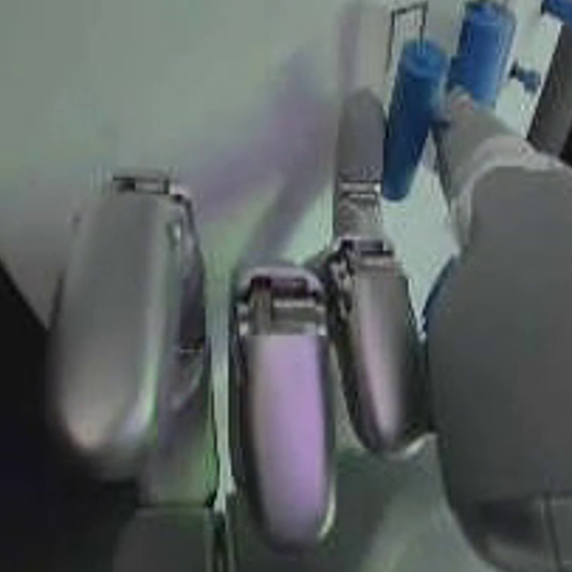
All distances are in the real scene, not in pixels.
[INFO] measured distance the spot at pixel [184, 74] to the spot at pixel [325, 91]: 2.0 inches
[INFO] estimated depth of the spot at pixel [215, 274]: 5.2 inches
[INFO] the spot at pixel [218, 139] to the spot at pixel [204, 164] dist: 0.3 inches
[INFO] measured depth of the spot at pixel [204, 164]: 4.2 inches
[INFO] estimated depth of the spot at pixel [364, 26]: 4.5 inches
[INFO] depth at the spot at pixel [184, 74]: 3.5 inches
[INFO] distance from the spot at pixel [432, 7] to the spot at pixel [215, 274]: 4.2 inches
